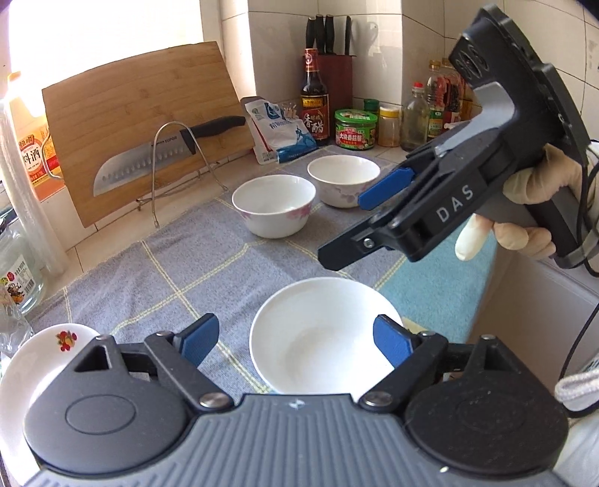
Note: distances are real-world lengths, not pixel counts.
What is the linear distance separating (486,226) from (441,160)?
0.196ft

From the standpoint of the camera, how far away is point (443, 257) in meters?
0.318

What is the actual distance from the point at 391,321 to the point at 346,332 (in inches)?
4.85

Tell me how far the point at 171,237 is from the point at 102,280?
12.3cm

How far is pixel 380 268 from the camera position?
31.1 cm

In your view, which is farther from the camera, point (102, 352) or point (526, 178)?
point (526, 178)

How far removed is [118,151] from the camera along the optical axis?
13.78 inches

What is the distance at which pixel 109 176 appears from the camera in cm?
34.2

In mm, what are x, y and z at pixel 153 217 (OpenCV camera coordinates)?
(-231, -55, 409)

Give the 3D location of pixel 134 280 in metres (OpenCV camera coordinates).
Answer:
(-0.206, 0.037, 0.313)

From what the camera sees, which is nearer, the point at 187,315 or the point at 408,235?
the point at 408,235

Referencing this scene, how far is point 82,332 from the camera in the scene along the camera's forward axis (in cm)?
20.1

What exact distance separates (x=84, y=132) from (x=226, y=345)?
0.379m

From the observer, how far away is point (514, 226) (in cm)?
13.7

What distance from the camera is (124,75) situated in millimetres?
330

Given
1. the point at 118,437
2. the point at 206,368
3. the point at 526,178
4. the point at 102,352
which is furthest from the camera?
the point at 206,368

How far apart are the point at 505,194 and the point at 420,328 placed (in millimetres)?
158

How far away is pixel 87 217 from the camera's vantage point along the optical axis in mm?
329

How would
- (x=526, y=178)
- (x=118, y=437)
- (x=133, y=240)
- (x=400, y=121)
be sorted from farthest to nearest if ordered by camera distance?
1. (x=400, y=121)
2. (x=133, y=240)
3. (x=526, y=178)
4. (x=118, y=437)

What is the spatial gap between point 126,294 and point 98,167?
206mm

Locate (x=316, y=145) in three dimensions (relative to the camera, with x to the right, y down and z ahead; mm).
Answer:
(45, -242, 607)

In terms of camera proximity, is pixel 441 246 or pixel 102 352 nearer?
pixel 102 352

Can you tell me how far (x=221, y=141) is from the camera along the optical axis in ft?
1.539
